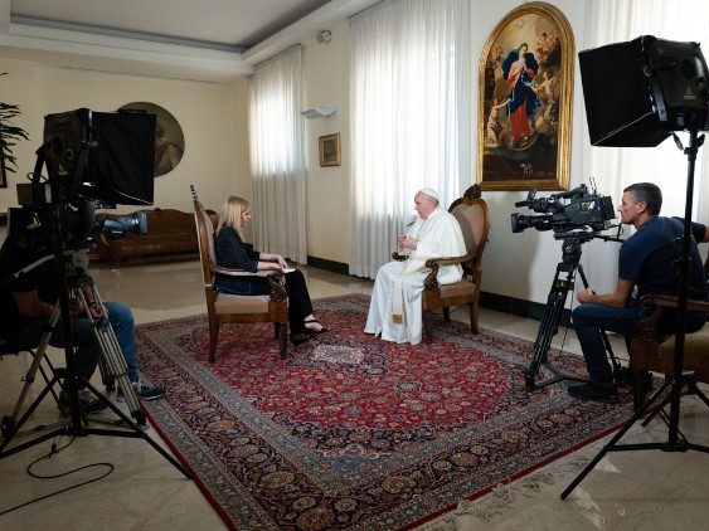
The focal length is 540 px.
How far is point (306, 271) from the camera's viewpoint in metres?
7.43

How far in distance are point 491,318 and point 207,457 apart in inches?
116

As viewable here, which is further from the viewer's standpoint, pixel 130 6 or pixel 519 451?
pixel 130 6

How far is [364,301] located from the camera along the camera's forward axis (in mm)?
5402

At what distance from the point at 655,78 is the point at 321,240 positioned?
19.3 feet

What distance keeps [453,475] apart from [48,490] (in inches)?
62.2

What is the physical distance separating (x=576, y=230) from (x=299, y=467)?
1.85 metres

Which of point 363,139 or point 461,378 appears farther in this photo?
point 363,139

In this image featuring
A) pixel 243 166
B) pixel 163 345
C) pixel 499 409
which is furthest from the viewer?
pixel 243 166

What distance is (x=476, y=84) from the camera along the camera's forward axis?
4.80 meters

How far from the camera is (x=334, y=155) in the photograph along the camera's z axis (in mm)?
6956

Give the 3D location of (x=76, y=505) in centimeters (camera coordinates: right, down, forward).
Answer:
(-102, 88, 202)

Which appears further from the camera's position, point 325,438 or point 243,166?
point 243,166

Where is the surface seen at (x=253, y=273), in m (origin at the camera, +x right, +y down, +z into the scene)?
(-0.68, 0.06, 3.70)

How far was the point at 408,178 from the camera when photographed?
5607mm

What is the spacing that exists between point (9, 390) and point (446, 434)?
8.26 feet

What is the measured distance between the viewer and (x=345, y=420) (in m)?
2.67

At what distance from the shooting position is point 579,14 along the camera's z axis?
3941mm

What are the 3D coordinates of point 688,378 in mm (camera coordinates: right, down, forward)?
(1292, 436, 2055)

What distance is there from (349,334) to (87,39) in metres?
5.81

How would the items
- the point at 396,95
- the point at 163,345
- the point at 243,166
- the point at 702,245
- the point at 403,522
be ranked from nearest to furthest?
1. the point at 403,522
2. the point at 702,245
3. the point at 163,345
4. the point at 396,95
5. the point at 243,166

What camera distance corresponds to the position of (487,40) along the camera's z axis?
462cm

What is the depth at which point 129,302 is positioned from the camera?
18.5 ft
